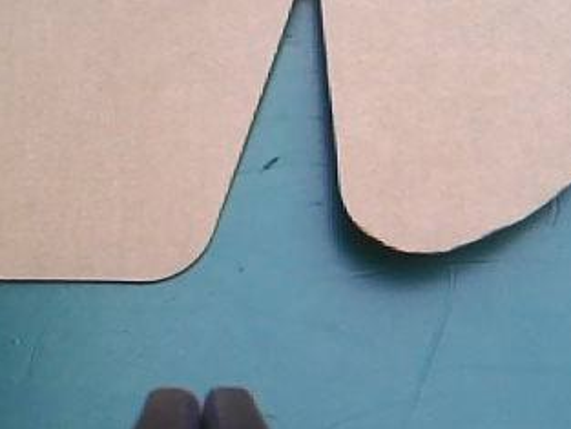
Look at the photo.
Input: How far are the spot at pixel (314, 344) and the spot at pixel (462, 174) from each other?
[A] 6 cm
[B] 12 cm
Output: [A]
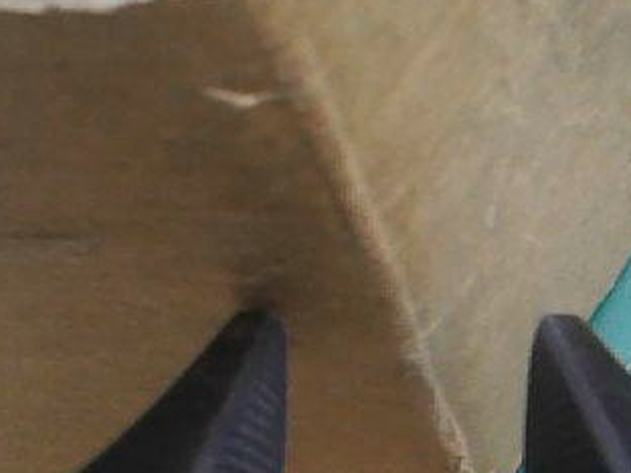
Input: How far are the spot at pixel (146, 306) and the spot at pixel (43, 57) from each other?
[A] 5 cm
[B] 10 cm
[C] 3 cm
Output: [A]
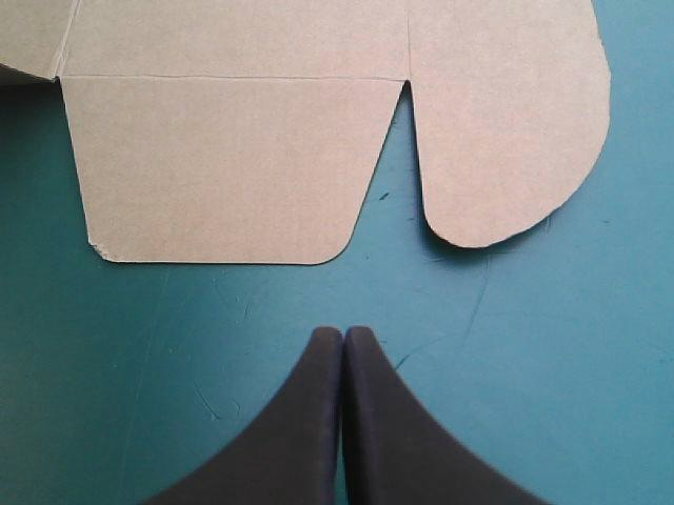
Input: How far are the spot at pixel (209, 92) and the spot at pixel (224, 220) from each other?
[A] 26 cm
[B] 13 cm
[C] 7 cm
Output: [C]
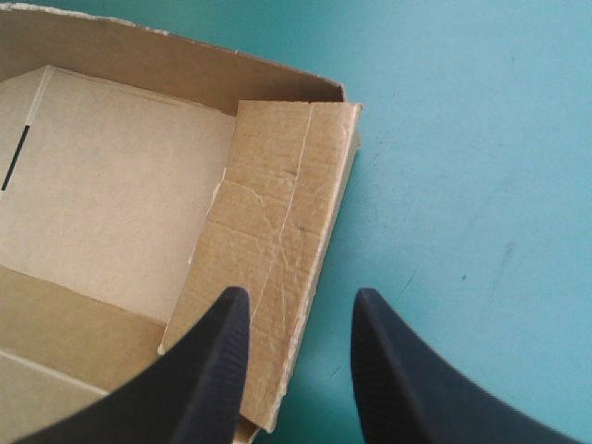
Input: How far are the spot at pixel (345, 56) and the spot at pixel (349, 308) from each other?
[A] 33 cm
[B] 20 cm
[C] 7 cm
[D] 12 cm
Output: [B]
